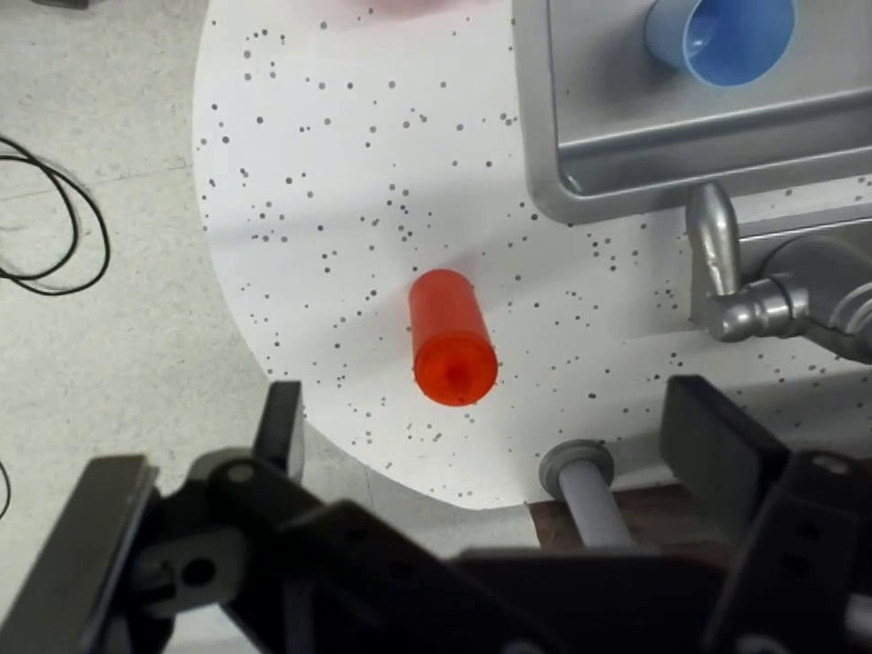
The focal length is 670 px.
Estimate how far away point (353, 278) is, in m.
0.35
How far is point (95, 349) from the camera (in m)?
0.99
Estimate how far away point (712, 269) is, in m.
0.30
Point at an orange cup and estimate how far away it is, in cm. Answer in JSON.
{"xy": [456, 361], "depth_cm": 26.3}
